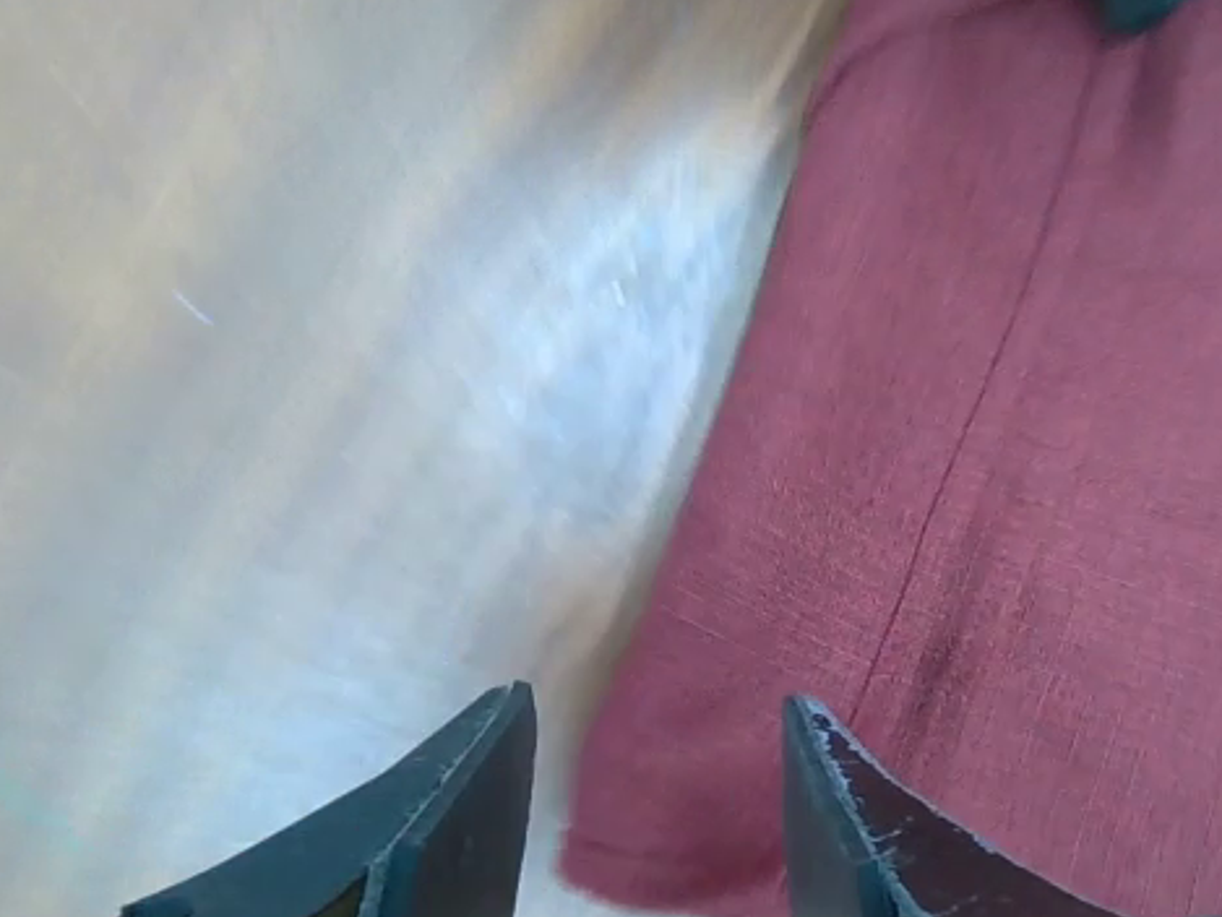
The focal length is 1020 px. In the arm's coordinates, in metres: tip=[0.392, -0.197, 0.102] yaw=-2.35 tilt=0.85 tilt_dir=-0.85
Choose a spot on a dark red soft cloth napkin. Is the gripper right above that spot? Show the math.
Dark red soft cloth napkin: pixel (1043, 501)
Where the gripper would land: (639, 655)
Gap right in the image ≈ 0.097 m
Gap up in the image ≈ 0.035 m
Image right, in the arm's axes = (cos(yaw), sin(yaw)) = (cos(-2.35), sin(-2.35)) = (-0.703, -0.711)
Image up, in the arm's axes = (-sin(yaw), cos(yaw)) = (0.711, -0.703)
Move = gap right × image right + gap up × image up = 0.097 × (-0.703, -0.711) + 0.035 × (0.711, -0.703) = (-0.043, -0.094) m
New position = tip + move = (0.392, -0.197) + (-0.043, -0.094) = (0.349, -0.291) m
Length of the move = √((-0.043)² + (-0.094)²) = 0.103 m
Lined up (within 0.02 m)? 0.103 ≥ 0.02, so no
